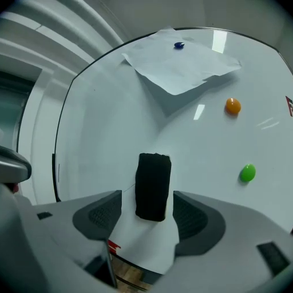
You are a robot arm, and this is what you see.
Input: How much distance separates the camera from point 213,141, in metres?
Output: That's 0.125 metres.
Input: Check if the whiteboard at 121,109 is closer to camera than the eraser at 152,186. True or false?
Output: false
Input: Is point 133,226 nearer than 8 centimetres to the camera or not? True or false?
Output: false
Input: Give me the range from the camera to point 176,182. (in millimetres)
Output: Looks like 142 millimetres.
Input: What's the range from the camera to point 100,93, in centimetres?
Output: Roughly 25.2 centimetres.
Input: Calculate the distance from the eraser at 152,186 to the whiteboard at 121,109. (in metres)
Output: Straight line: 0.190 metres.
